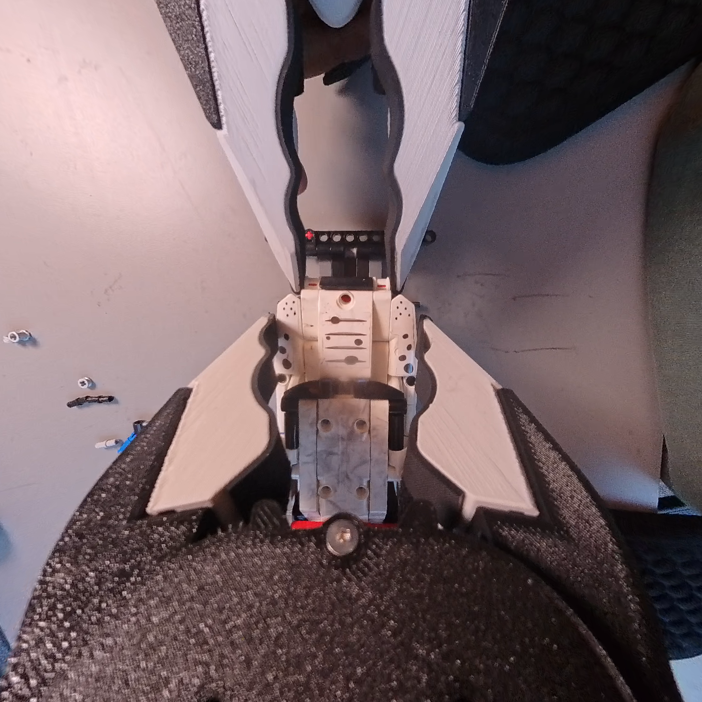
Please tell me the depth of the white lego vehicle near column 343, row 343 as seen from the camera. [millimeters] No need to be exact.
approximately 130 millimetres
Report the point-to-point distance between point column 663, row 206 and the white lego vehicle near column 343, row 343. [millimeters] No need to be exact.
approximately 212 millimetres
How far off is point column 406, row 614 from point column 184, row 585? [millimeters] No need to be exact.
approximately 34 millimetres
